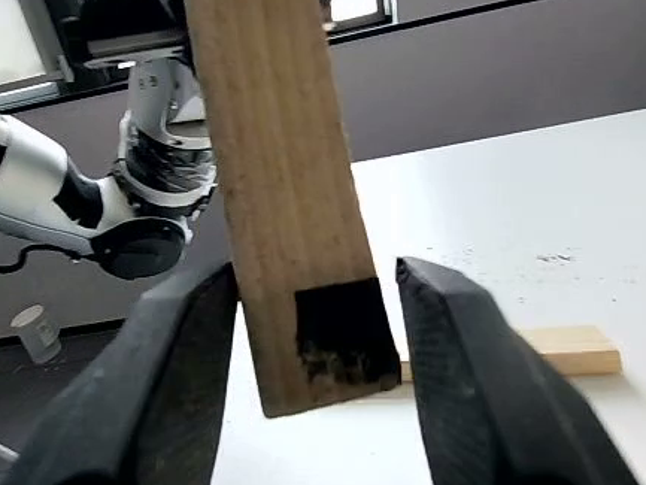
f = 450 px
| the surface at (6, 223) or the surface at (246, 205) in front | the surface at (246, 205) |
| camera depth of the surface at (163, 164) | 0.35 m |
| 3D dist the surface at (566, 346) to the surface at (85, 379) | 0.33 m |
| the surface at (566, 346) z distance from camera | 0.31 m |
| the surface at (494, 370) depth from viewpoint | 0.06 m |
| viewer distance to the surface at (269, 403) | 0.10 m |
